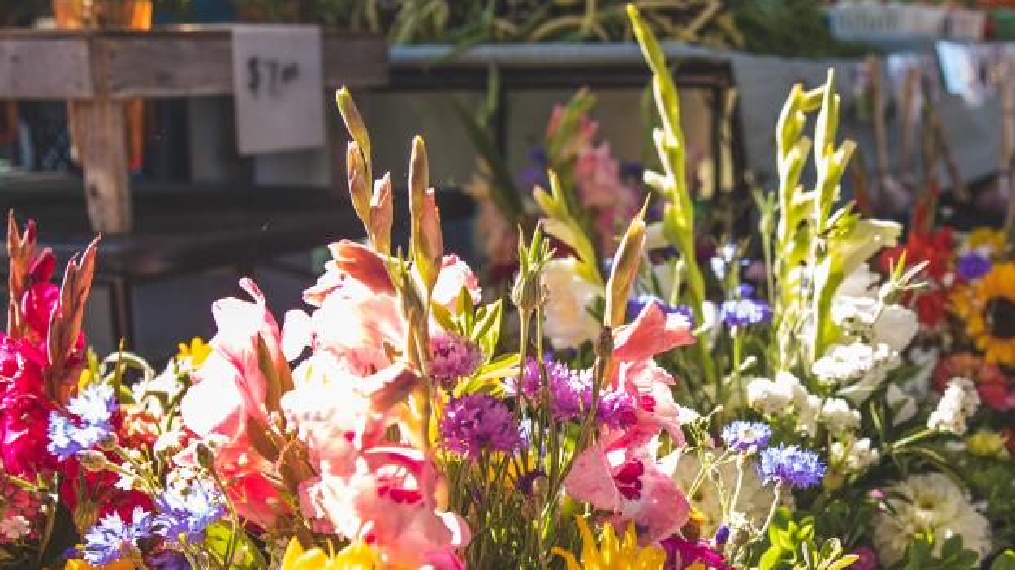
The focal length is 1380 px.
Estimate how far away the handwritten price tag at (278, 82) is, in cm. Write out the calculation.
Edge pixels: (280, 24), (279, 153)
Physical size ≈ 22.7 cm
Size in pixels = √((280 − 279)² + (153 − 24)²) = 129 px
Depth = focal length × physical size / size in pixels = 1380 × 22.7 / 129 = 242.8 cm
